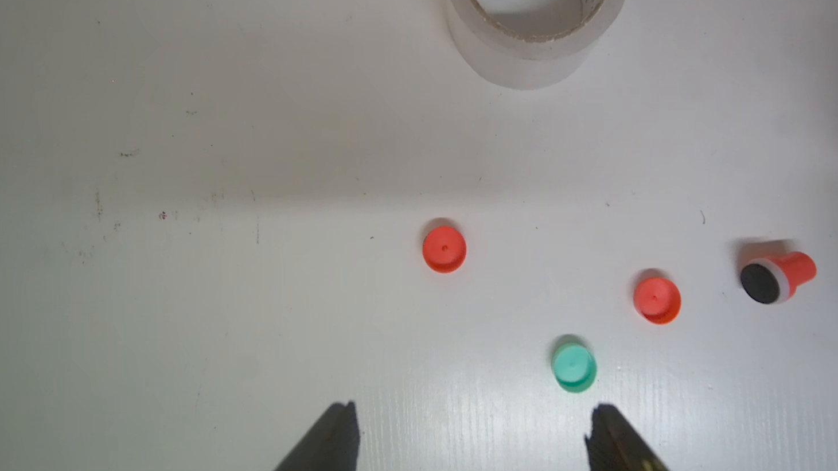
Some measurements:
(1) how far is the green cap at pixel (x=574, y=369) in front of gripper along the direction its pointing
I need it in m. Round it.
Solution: 0.11 m
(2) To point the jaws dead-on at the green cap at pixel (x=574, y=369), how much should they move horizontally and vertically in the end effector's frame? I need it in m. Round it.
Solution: right by 0.06 m; down by 0.10 m
